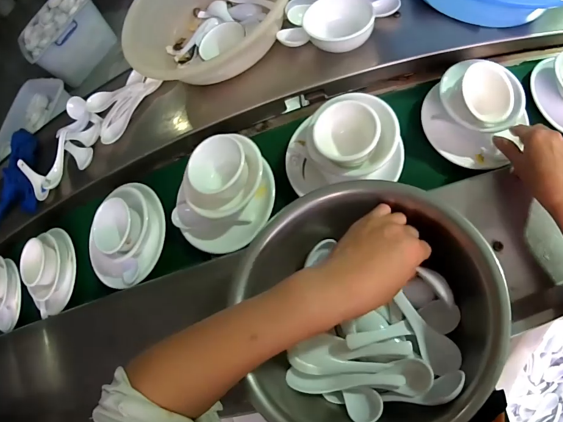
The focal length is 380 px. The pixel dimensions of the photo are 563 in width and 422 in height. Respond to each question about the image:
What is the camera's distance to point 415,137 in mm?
486

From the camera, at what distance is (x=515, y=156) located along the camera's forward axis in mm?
351

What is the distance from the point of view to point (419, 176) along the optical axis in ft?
1.54

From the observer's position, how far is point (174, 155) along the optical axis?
579mm

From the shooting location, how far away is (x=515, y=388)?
0.61 meters

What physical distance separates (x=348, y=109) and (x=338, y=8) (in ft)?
0.58

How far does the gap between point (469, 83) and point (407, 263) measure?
260 millimetres

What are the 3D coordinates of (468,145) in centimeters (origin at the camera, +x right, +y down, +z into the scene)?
(23.5, -8.7, 43.3)

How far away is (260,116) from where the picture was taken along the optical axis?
1.797ft

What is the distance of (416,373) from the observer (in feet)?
1.00

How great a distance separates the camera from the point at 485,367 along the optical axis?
0.26m

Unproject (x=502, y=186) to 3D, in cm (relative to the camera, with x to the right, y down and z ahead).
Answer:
(28.1, -3.4, 42.2)

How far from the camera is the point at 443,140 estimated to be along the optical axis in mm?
445

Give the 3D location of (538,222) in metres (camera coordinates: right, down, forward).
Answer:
(0.291, 0.010, 0.356)
